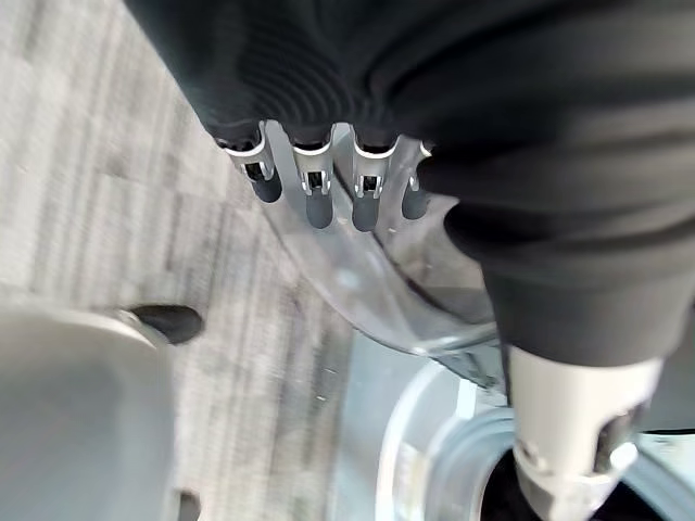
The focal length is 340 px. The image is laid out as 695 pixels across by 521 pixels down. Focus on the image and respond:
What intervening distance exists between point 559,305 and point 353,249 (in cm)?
13.2

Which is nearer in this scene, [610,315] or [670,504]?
[610,315]

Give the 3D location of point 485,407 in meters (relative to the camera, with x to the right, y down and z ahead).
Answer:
(0.145, 0.141, 0.377)

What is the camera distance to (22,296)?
48.8cm

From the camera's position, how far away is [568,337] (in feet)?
0.223

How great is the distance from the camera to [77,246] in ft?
1.665

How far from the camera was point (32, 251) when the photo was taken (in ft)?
1.596

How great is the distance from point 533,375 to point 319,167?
11.4 cm

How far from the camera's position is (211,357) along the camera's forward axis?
1.952 feet

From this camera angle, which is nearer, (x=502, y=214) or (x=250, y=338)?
(x=502, y=214)

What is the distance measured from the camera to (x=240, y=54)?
0.070m

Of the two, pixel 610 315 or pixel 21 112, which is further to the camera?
pixel 21 112

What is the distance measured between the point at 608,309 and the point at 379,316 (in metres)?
0.136

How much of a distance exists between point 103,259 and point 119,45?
1.059 feet

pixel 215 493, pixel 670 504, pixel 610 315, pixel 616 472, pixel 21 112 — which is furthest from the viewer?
pixel 215 493

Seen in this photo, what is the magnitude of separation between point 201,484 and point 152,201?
49.2 centimetres

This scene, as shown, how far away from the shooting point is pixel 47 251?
49.3 centimetres

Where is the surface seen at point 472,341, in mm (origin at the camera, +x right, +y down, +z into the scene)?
(61, 32, 177)

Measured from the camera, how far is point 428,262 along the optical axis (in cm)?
18.8

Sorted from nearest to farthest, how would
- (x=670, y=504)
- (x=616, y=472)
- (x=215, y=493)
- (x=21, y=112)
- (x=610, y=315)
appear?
(x=610, y=315) < (x=616, y=472) < (x=670, y=504) < (x=21, y=112) < (x=215, y=493)

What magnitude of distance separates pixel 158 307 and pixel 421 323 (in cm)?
48.9

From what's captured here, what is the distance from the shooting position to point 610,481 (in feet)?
0.284

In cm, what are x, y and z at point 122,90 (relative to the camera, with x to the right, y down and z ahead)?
(-35.0, -28.6, 51.1)
